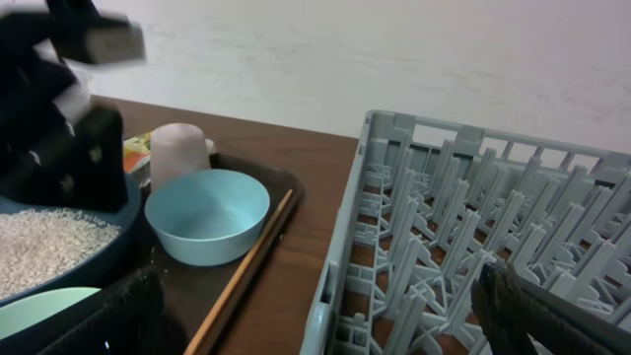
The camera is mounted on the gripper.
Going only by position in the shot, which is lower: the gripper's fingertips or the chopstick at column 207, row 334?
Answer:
The chopstick at column 207, row 334.
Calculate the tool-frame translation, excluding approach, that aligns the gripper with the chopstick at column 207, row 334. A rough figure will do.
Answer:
Left by 8 centimeters, down by 14 centimeters.
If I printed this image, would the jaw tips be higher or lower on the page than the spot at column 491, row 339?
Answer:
Higher.
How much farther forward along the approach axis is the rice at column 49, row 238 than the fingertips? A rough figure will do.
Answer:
Around 18 centimeters.
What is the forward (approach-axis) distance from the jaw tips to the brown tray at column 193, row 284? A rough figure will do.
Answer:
Around 14 centimeters.
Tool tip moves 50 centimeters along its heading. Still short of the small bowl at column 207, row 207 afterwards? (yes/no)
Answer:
No.
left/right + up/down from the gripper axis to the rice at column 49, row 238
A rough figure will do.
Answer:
Left by 25 centimeters, down by 11 centimeters.
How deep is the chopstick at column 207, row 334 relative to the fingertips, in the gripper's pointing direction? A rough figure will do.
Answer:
Around 10 centimeters.
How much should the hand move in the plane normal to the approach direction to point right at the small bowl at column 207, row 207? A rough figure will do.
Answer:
Left by 12 centimeters, down by 12 centimeters.
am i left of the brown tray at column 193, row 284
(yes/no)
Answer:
No.
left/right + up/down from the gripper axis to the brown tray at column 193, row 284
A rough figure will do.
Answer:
Left by 11 centimeters, down by 13 centimeters.
